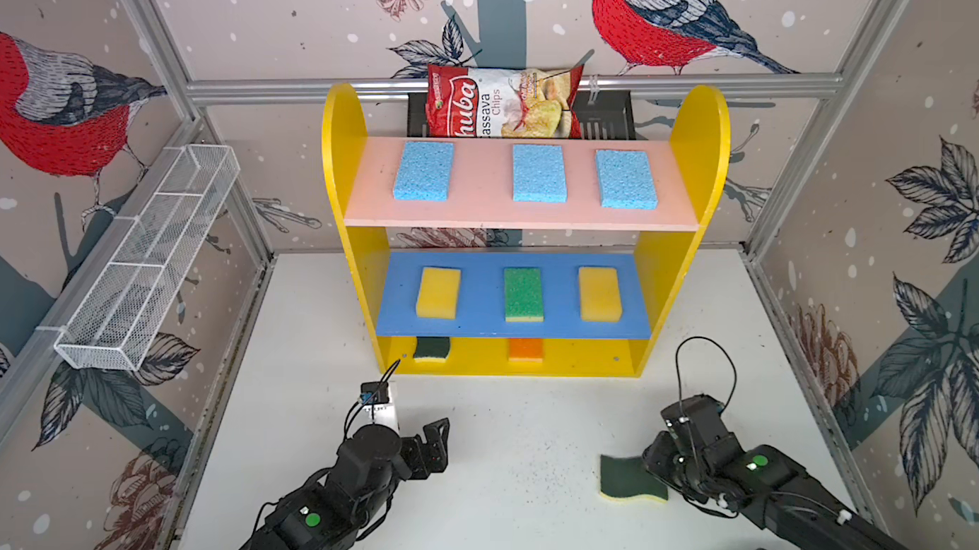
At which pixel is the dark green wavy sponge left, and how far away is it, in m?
(426, 346), 1.027 m
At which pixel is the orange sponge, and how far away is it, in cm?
(521, 349), 102.5 cm
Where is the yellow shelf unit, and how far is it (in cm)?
(483, 257), 127.1 cm
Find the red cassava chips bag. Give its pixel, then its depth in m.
(461, 102), 0.881 m
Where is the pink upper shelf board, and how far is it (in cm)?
(481, 195), 74.0 cm
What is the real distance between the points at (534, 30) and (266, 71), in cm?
49.2
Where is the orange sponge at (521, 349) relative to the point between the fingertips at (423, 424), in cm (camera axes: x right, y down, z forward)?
17.1, -9.4, 21.8
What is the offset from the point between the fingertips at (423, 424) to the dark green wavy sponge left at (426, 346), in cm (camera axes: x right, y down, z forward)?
-1.8, -10.1, 21.9
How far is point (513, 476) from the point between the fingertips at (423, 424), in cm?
19.8
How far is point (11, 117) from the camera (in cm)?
62.6
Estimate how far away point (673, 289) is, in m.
0.81
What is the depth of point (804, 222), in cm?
107.7
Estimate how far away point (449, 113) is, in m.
0.90
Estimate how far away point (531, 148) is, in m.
0.79
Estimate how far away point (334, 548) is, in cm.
56.7
